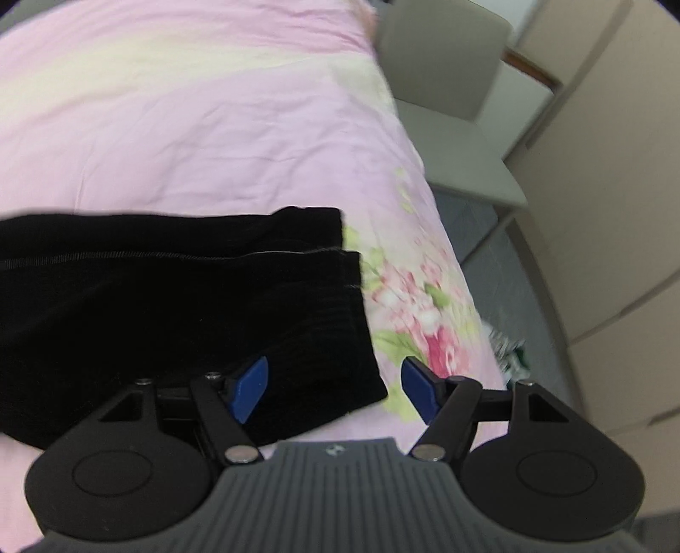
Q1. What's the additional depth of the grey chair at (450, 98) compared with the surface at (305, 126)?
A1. My estimate is 45.3cm.

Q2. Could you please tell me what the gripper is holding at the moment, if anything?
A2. The gripper does not appear to be holding anything, as its fingers are open and apart.

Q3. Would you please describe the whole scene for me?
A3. A black piece of fabric, which looks like folded clothing, lies on a pink and pale yellow bed cover with a floral print. A light grey chair stands beside the bed, near pale cabinet-like panels. Part of a dark gripper with blue fingertips shows along the bottom of the photo.

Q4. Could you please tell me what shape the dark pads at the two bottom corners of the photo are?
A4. Roughly round, like discs.

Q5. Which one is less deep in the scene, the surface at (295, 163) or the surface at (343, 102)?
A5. The surface at (295, 163), I think.

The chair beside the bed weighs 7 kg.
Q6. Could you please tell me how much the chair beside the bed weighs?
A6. It weighs 7 kg.

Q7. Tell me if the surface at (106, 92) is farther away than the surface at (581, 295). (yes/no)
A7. no

